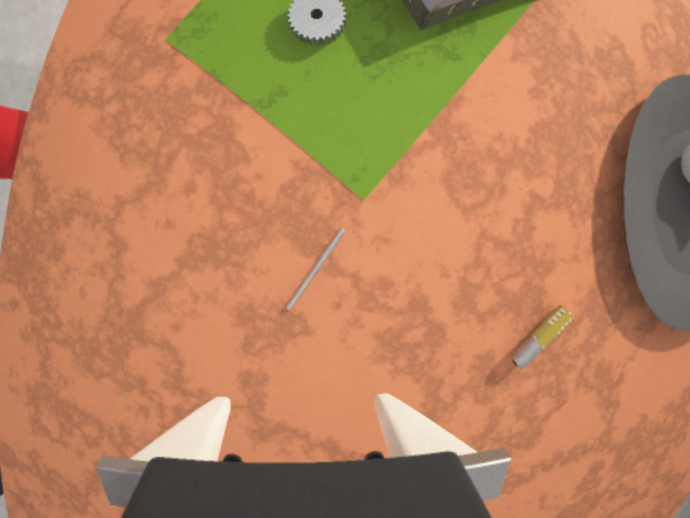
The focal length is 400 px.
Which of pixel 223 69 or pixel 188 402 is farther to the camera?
pixel 188 402

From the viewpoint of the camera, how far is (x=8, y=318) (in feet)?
1.079

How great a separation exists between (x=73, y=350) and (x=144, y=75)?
27.8 cm

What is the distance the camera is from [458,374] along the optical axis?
34.2 centimetres

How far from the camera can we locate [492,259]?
1.074 ft

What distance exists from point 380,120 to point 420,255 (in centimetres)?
11.3

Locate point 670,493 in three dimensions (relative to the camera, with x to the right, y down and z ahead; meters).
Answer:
(0.484, 0.337, 0.385)

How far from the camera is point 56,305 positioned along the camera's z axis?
1.074 feet

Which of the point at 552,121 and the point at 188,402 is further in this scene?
the point at 188,402

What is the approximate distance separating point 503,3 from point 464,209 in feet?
0.635

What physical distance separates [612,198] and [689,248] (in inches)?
5.06

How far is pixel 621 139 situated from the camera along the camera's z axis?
1.027 ft

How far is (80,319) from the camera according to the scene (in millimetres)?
330

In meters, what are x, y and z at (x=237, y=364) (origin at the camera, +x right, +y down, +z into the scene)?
(-0.093, 0.093, 0.337)

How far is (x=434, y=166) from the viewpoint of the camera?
0.315 m

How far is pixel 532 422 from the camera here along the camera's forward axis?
35.3 centimetres
